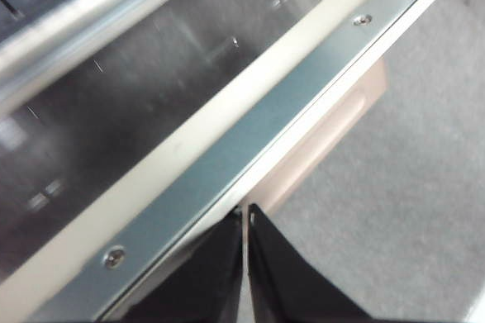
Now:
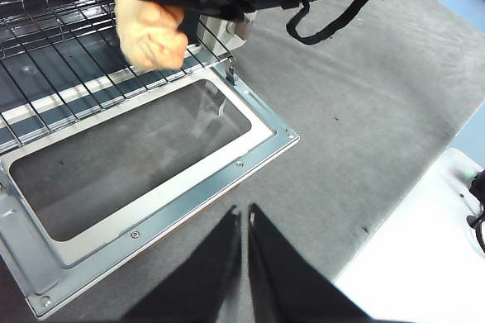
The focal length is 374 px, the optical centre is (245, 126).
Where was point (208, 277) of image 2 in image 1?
on the gripper
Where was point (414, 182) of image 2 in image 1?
out of view
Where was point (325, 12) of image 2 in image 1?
out of view
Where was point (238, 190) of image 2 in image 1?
[333, 163]
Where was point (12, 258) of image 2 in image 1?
out of view
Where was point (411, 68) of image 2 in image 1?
out of view
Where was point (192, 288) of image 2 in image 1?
on the gripper
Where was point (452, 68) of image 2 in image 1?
out of view
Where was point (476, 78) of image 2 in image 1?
out of view
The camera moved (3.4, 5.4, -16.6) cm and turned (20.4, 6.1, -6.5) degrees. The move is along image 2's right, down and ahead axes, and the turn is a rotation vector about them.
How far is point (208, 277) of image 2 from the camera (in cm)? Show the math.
Same point in image 1: it moves with the camera, so can't triangulate
Estimated depth ≈ 7.7 cm
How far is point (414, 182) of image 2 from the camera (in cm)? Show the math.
Same point in image 1: out of view, so can't triangulate
Estimated depth ≈ 49.6 cm
